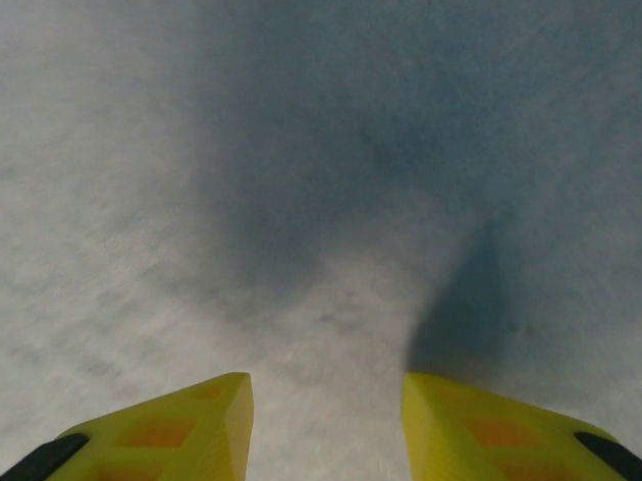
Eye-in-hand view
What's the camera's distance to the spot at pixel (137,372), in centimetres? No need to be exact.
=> 13 centimetres
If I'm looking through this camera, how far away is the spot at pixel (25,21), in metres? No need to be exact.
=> 0.10 metres
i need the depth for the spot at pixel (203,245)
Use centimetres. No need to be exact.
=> 11 centimetres
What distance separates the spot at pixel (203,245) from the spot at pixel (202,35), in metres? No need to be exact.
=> 0.05 metres
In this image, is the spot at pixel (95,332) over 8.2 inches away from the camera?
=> No
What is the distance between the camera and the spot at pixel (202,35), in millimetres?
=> 88 millimetres
